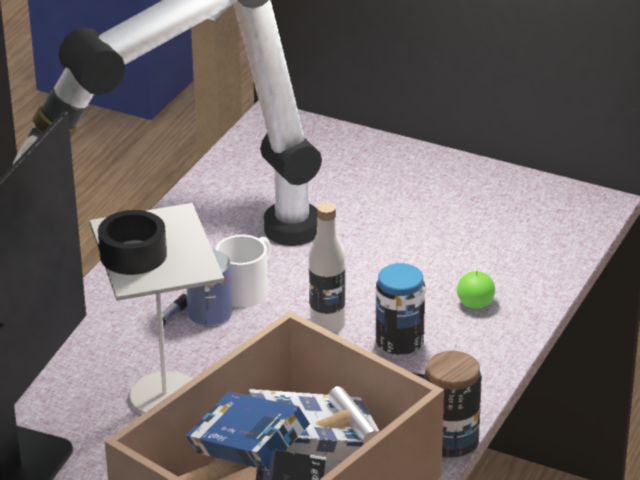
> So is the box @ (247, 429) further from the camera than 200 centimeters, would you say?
yes
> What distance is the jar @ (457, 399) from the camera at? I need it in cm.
316
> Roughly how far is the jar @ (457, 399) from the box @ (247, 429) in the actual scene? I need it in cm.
35
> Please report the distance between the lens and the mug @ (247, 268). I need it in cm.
350
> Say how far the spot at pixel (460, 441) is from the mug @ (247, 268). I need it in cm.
51
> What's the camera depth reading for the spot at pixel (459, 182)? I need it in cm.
385
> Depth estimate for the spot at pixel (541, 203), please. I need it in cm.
379
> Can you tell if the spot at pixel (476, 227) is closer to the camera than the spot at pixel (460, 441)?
no
